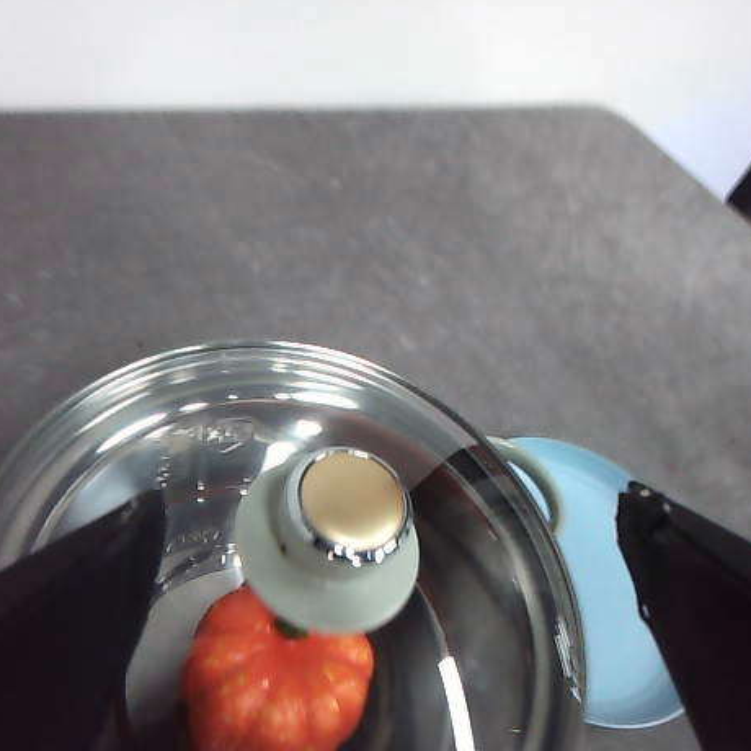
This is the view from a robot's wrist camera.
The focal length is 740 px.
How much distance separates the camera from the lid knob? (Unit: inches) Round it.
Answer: 10 inches
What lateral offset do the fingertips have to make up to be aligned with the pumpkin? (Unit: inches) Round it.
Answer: left 2 inches
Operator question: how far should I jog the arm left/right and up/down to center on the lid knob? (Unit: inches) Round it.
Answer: left 1 inch, down 3 inches
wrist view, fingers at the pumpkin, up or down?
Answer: down
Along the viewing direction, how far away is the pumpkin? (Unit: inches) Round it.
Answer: 12 inches
